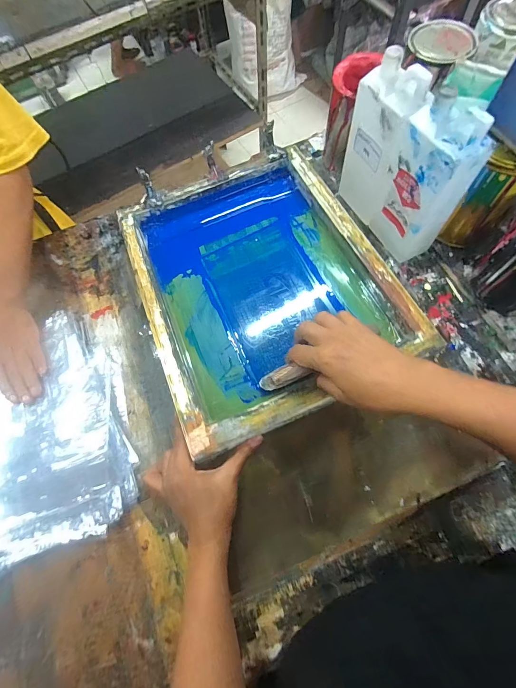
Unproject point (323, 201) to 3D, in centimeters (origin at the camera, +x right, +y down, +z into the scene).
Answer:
(10.8, -23.5, 52.6)

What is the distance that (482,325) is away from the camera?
0.485 meters

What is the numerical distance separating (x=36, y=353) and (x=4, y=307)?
80 mm

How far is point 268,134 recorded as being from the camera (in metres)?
0.564

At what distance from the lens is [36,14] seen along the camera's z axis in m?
0.857

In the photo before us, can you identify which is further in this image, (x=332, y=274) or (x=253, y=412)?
(x=332, y=274)

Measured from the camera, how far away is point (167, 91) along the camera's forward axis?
43.33 inches

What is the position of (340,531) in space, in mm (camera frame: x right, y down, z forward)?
(134, 305, 517)

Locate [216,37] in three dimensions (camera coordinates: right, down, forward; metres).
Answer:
(-0.225, -1.660, 1.727)

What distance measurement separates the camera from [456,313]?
0.499 metres

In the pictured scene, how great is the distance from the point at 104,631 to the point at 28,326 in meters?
0.427

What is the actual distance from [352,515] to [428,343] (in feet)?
1.028

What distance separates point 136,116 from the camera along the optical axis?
1.101 meters

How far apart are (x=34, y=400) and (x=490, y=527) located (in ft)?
2.102

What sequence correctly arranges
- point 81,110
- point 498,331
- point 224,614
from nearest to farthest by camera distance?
point 224,614
point 498,331
point 81,110

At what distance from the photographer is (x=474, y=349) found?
1.564 ft

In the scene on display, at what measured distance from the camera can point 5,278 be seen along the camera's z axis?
472 mm

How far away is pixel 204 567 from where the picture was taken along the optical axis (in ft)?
1.136

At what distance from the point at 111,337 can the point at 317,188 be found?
0.422m

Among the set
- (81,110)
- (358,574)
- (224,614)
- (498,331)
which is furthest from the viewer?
(81,110)

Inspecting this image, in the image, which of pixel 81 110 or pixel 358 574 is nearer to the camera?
pixel 358 574

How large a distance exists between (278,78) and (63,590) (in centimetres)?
226.3
